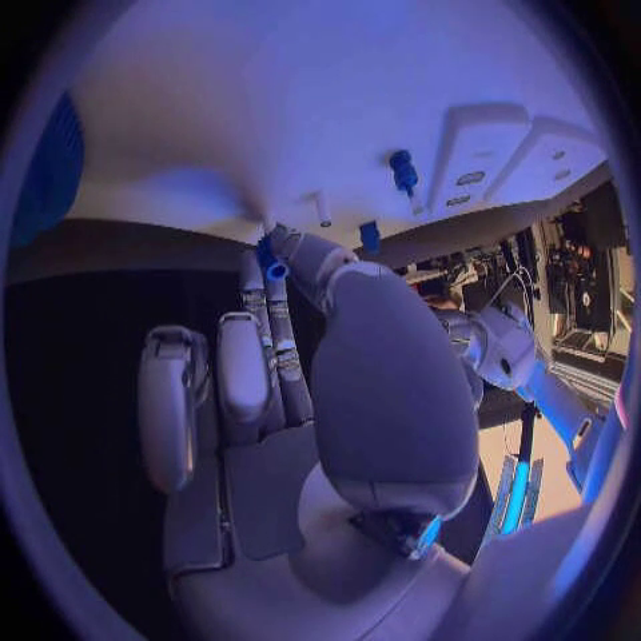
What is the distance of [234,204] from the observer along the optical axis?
0.094m

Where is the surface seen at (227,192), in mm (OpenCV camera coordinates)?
(-48, -56, 83)

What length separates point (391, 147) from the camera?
0.249ft

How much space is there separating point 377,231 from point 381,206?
1.20 inches

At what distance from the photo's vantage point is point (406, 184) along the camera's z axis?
0.084 metres

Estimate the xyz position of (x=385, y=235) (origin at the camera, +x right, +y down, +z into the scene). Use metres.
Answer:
(0.092, -0.089, 0.216)

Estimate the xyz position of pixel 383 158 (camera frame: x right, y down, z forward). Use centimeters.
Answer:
(4.0, -7.6, 8.4)

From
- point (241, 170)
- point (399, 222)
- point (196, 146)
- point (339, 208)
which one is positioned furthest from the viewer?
point (399, 222)

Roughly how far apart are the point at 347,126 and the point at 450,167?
0.074 meters

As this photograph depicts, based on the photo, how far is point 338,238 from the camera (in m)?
0.197

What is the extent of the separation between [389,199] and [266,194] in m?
0.100

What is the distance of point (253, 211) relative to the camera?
10.8cm

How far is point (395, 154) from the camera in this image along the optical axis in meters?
0.081

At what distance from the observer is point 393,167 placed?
0.086m

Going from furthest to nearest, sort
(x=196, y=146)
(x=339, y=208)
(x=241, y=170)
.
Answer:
1. (x=339, y=208)
2. (x=241, y=170)
3. (x=196, y=146)

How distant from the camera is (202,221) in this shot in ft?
0.314

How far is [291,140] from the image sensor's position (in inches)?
2.54

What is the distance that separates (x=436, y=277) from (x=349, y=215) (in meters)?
1.527

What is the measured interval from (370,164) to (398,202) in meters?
0.064

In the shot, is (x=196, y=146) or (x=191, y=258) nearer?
(x=196, y=146)

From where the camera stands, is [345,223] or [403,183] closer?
[403,183]

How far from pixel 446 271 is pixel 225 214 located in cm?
157.2

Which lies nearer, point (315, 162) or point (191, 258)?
point (315, 162)
